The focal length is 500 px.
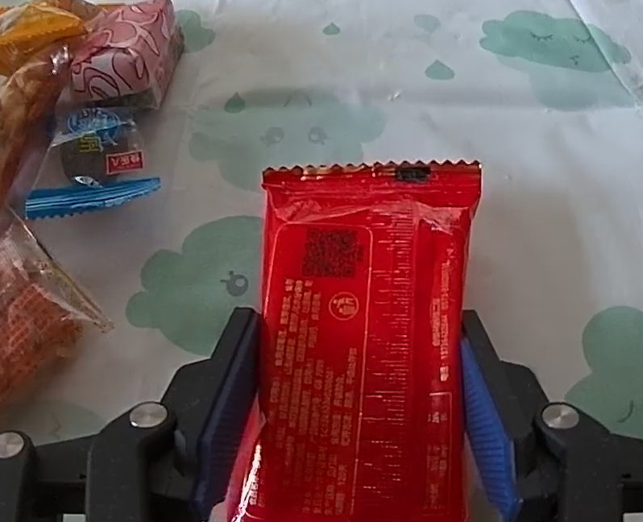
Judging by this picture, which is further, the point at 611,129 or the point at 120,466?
the point at 611,129

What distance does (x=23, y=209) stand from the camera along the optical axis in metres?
0.132

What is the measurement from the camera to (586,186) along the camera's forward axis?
0.150 m

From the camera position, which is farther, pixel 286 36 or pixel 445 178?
pixel 286 36

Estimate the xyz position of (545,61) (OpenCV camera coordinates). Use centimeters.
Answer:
(9.3, -8.1, 17.9)

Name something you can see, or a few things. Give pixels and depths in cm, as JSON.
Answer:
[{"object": "red packet", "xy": [367, 359], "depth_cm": 10.9}, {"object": "blue-wrapped snack", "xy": [97, 158], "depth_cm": 14.2}, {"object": "twisted fried snack", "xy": [8, 134], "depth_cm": 13.3}, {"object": "pink packet", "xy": [129, 53], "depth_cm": 14.7}]

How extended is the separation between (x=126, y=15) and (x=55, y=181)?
0.070 metres

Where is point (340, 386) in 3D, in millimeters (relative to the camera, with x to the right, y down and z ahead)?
(4, 28, 107)

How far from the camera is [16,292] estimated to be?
0.115 meters

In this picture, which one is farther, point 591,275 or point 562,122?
point 562,122

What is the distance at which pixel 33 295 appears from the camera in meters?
0.116

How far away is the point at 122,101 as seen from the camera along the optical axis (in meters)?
0.158

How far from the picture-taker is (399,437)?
0.101 meters

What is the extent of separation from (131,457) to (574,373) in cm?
11.1

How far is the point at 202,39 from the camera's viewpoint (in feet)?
0.627

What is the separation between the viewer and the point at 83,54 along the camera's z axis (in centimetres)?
14.7

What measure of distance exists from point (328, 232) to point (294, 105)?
0.219ft

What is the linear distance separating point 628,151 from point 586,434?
12.9 cm
